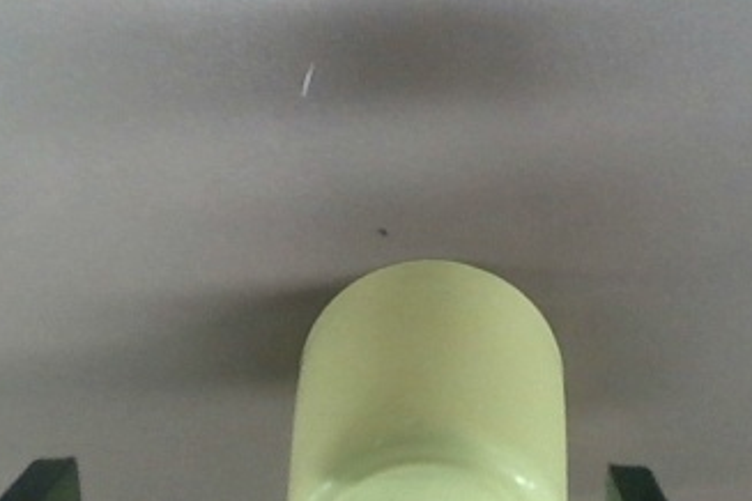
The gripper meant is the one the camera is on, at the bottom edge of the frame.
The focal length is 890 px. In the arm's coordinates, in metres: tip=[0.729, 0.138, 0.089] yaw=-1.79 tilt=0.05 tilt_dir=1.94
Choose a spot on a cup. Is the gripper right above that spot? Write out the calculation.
Cup: at (426, 469)
Spot straight below the gripper: (356, 463)
Gap right in the image ≈ 0.013 m
Gap up in the image ≈ 0.000 m
Image right, in the arm's axes = (cos(yaw), sin(yaw)) = (cos(-1.79), sin(-1.79)) = (-0.217, -0.976)
Image up, in the arm's axes = (-sin(yaw), cos(yaw)) = (0.976, -0.217)
Move = gap right × image right + gap up × image up = 0.013 × (-0.217, -0.976) + 0.000 × (0.976, -0.217) = (-0.003, -0.013) m
Target = tip + move = (0.729, 0.138) + (-0.003, -0.013) = (0.726, 0.125) m
Distance to move = √((-0.003)² + (-0.013)²) = 0.013 m
Lined up (within 0.02 m)? 0.013 < 0.02, so yes
